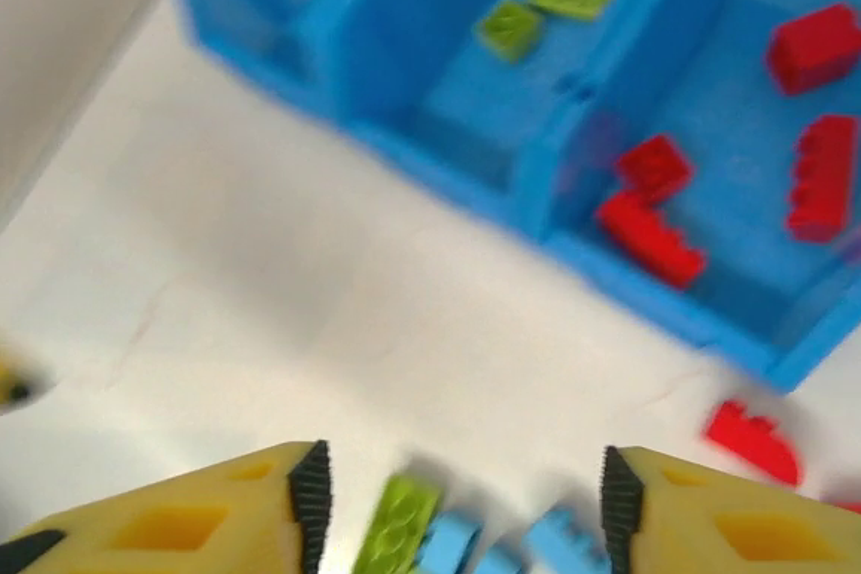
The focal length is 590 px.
Query: Could you work out the full three-part move from my fingertips to the red lego near (817, 48)?
Result: Right: 0.201 meters, then up: 0.032 meters, then forward: 0.284 meters.
Query: Distance and direction, both horizontal and vertical, from the gripper's aim to the blue brick near (443, 555)?
Result: Left: 0.011 meters, then down: 0.212 meters.
